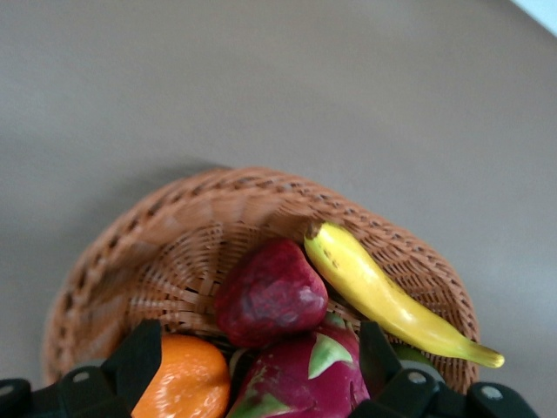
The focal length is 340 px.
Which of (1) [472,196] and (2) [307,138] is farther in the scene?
(1) [472,196]

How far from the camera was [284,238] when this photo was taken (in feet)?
0.812

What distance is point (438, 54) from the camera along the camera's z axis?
1.089ft

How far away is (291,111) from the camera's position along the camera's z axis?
28.9cm

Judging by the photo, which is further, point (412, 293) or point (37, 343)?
point (412, 293)

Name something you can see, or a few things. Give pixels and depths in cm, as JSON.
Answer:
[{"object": "yellow banana", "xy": [383, 296], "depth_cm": 25.7}, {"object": "dark red apple", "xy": [270, 292], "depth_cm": 21.9}, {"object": "pink dragon fruit", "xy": [305, 374], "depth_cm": 20.7}]

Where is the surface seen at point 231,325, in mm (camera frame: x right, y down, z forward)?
(-33, 75, 225)

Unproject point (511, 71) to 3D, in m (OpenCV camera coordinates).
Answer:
(0.250, -0.153, 0.364)

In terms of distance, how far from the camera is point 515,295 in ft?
1.281

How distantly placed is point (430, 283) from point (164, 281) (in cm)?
21.5

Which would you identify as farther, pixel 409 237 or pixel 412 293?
pixel 412 293

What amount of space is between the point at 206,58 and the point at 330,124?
11.7cm

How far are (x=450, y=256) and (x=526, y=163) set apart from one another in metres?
0.145

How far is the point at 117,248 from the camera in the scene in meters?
0.192

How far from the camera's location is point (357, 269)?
24.1 cm

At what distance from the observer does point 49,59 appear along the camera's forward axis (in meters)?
0.230

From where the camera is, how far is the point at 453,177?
350mm

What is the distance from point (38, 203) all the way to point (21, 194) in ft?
0.038
